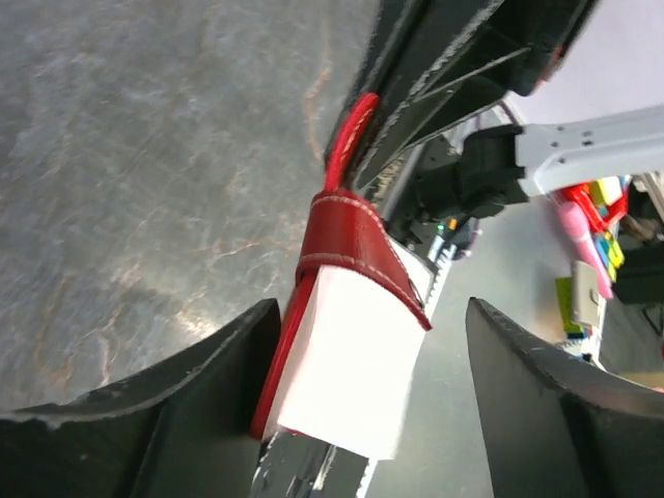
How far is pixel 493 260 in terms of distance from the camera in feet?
2.146

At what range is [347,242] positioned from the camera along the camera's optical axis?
108mm

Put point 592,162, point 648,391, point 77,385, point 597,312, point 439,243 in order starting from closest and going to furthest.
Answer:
point 648,391 → point 77,385 → point 592,162 → point 439,243 → point 597,312

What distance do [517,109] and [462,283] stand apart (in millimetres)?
358

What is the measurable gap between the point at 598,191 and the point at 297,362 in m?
0.868

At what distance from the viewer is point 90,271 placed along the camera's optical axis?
0.338 m

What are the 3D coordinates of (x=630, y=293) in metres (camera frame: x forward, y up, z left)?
(2.880, -0.304, -2.050)

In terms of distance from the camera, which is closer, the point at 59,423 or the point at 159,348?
the point at 59,423

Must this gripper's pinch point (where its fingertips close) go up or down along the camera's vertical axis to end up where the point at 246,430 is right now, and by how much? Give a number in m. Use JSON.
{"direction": "down", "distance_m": 0.024}

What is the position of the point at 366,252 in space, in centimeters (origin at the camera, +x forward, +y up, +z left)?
(10.8, -0.1, -0.9)

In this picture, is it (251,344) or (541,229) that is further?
(541,229)

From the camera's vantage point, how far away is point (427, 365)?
53.1 cm

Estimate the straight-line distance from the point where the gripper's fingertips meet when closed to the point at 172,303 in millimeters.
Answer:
261

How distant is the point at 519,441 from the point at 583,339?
0.763 meters

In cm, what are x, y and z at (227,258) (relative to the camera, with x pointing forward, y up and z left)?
(40.2, -0.9, 8.9)

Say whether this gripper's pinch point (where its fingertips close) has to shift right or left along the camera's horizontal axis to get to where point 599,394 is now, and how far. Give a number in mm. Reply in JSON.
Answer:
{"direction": "right", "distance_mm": 29}

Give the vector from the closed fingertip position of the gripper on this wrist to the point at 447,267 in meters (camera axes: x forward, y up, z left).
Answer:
(0.434, -0.005, -0.140)

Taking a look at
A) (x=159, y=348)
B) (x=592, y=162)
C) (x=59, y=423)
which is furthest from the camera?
(x=592, y=162)

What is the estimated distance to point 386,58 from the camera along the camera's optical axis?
0.137 meters

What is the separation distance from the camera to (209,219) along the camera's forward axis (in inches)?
15.66

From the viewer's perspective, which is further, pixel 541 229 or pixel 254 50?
pixel 541 229

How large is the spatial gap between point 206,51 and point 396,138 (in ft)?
1.079

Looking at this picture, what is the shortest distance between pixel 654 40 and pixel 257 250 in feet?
1.964

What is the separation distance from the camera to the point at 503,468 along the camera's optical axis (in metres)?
0.102

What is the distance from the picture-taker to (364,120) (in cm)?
14.2

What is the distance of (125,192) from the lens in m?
0.361

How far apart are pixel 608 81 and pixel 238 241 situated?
603 mm
